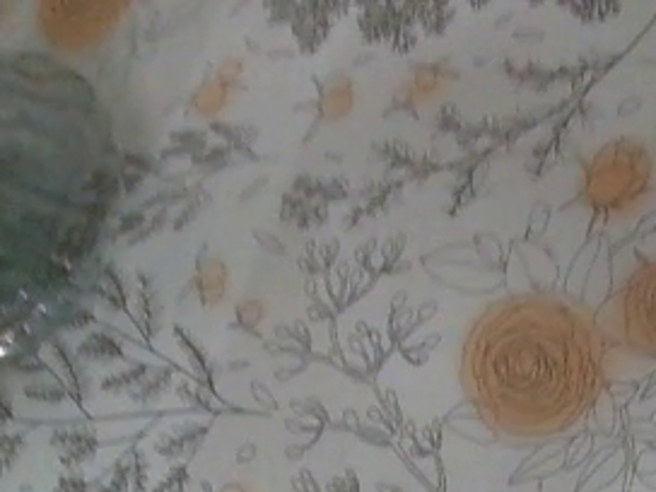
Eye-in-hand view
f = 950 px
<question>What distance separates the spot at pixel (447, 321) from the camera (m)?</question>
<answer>Looking through the camera, the spot at pixel (447, 321) is about 0.263 metres away.</answer>
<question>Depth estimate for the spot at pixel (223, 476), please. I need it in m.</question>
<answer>The distance from the camera to the spot at pixel (223, 476) comes out to 0.285 metres.</answer>
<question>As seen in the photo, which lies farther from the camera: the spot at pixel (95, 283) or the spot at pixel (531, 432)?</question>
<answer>In this photo, of the spot at pixel (95, 283) and the spot at pixel (531, 432), the more distant one is the spot at pixel (95, 283).</answer>
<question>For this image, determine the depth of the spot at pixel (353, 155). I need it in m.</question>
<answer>The distance from the camera to the spot at pixel (353, 155) is 0.290 metres.</answer>
